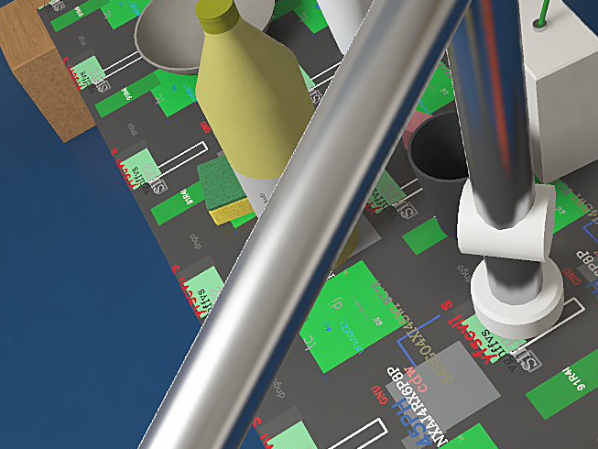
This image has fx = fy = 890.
From the camera, how far is the bowl at (179, 25)? 1.150 metres.
Verify: the cup at (345, 7) has smaller depth from the camera than the surface at (280, 355). No.
What's the front-to-back distance from the surface at (581, 290) to the surface at (135, 142), relative to the camera? 0.267 metres.
how far is it the cup at (345, 7) to the surface at (522, 318) 0.410 metres.
I'd like to know which is nearer the camera: the surface at (9, 438) or the surface at (164, 46). The surface at (164, 46).
